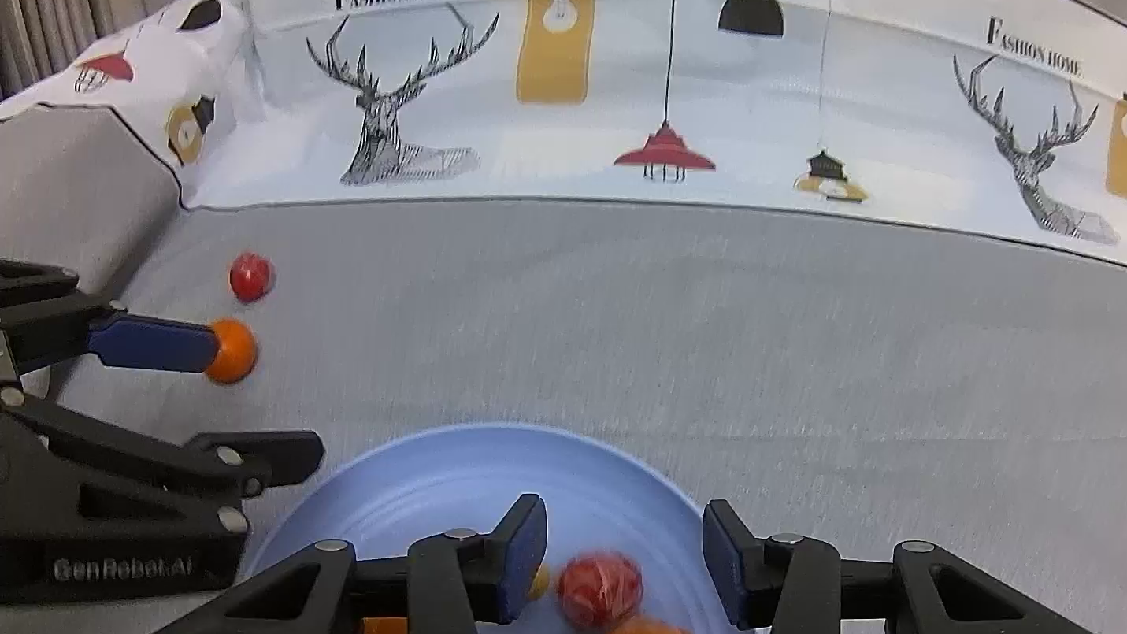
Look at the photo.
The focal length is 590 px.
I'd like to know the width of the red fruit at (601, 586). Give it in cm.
3.2 centimeters.
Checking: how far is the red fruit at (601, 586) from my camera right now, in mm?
201 millimeters.
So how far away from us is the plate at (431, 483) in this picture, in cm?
25.0 centimeters.
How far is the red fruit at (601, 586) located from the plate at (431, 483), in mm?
95 millimeters.
